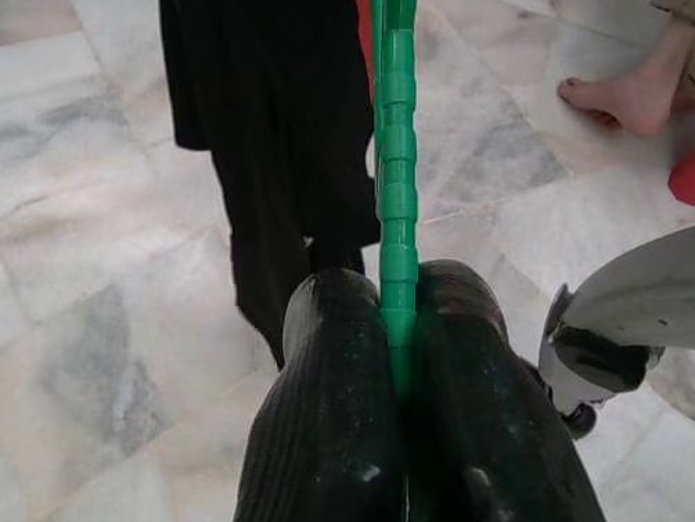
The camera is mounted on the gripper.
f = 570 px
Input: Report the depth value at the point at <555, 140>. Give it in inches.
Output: 40.0 inches
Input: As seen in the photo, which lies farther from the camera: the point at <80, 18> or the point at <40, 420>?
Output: The point at <80, 18>
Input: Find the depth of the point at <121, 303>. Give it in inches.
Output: 33.8 inches
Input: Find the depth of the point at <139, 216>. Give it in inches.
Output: 35.8 inches
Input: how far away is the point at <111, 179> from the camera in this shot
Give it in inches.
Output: 36.7 inches
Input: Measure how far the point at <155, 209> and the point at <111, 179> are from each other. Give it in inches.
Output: 3.8 inches
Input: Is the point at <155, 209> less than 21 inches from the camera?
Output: No
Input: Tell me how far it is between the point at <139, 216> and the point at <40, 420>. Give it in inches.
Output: 13.2 inches
